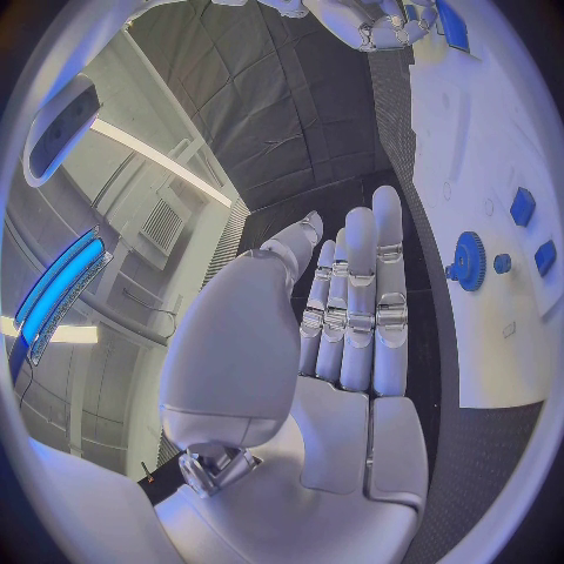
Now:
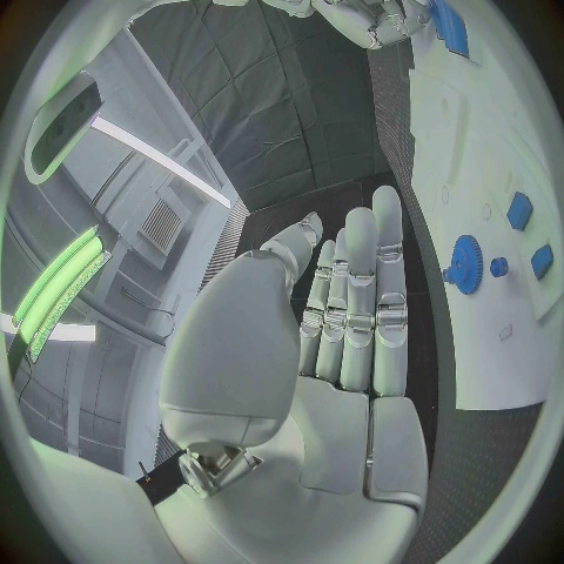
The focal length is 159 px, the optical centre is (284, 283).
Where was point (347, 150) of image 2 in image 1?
[347, 149]
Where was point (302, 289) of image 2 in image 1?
[302, 288]
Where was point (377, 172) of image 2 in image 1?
[378, 169]
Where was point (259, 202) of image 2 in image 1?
[259, 202]
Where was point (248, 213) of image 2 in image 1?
[248, 212]
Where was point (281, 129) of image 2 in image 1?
[281, 128]
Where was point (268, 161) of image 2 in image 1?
[268, 160]
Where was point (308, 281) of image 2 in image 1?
[308, 280]
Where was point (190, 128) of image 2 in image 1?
[190, 128]
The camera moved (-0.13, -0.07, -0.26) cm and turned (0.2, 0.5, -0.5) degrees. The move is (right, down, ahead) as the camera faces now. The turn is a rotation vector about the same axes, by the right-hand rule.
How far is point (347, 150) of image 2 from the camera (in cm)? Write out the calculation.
Same point in image 1: (347, 149)
Lens distortion: too large to triangulate
Depth by eye ≈ 84.1 cm
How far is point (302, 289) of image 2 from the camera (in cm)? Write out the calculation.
Same point in image 1: (302, 288)
Lens distortion: small
Without the rotation = (302, 288) rotated by (-0.2, -0.5, 0.5) degrees = (301, 289)
Parallax in x = 301 - 302 = -1 px, too small to triangulate
Depth by eye ≈ 80.8 cm
